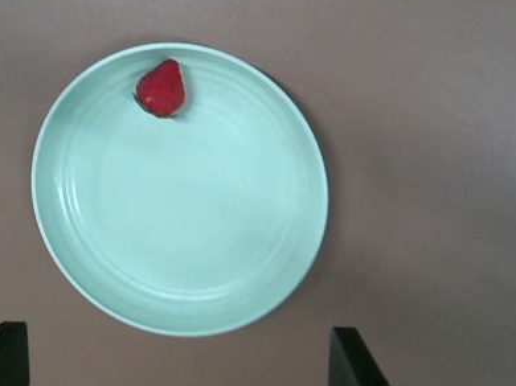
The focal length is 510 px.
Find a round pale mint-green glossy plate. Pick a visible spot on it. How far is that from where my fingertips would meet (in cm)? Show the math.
Where the fingertips would meet: pixel (179, 355), depth ~ 16.4 cm
Round pale mint-green glossy plate: pixel (183, 221), depth ~ 36.2 cm
Ahead = object depth - fingertip depth = 36.2 - 16.4 = 19.8 cm
Right of the fingertips ~ -1.0 cm
Down from the fingertips ~ -2.0 cm
Distance = sqrt(ahead**2 + right**2 + down**2) = sqrt(19.8**2 + (-1.0)**2 + (-2.0)**2) = 19.9 cm
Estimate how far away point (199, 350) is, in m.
0.385
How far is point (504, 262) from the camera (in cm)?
33.5
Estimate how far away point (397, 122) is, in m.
0.328
